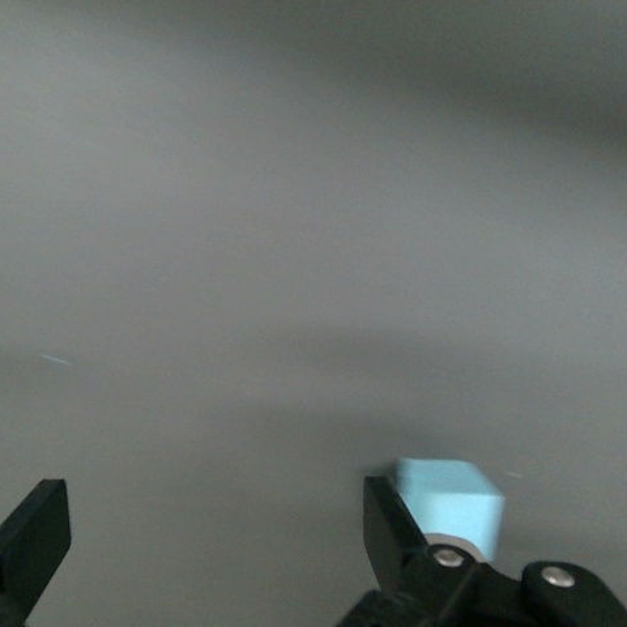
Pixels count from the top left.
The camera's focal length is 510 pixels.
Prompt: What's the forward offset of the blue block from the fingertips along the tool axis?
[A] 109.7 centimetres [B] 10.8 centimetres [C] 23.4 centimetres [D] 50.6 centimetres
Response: [C]

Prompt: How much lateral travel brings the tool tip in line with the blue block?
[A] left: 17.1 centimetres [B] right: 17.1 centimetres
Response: [B]

